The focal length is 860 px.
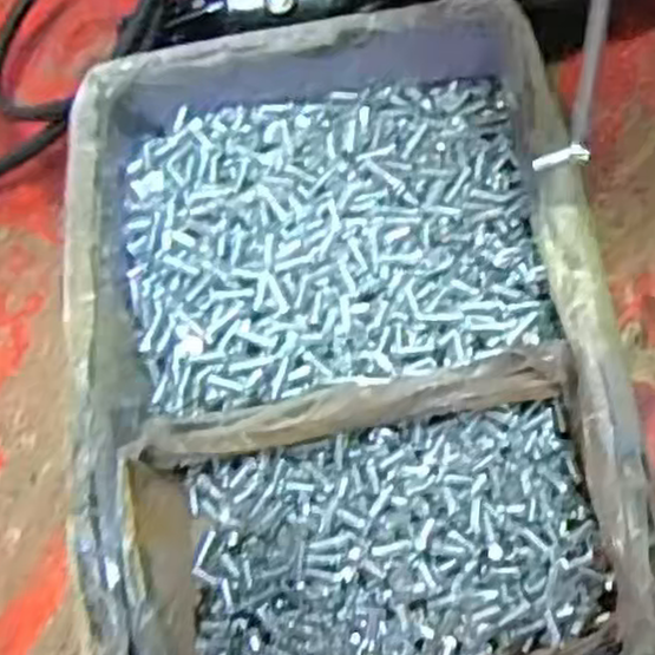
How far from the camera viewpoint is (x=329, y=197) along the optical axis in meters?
0.341

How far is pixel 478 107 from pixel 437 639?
0.204 metres

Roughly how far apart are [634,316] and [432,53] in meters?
0.129

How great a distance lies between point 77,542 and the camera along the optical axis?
0.273 m

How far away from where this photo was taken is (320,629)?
0.928 feet

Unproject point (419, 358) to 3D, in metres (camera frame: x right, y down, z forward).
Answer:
(0.035, 0.012, 0.317)

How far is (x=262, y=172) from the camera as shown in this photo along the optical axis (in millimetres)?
346

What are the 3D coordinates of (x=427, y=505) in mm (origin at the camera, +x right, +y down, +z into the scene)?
(34, 61, 288)

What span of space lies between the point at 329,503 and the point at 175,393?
0.248 feet

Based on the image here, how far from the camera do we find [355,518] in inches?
11.36

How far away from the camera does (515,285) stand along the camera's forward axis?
321mm

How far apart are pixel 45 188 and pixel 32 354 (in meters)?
0.080

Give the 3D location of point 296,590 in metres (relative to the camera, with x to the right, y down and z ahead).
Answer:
(-0.010, 0.089, 0.291)

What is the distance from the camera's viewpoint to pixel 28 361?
1.231ft

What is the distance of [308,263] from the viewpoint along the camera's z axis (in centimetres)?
33.4

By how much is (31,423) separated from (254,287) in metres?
0.108

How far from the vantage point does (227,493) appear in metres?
0.307
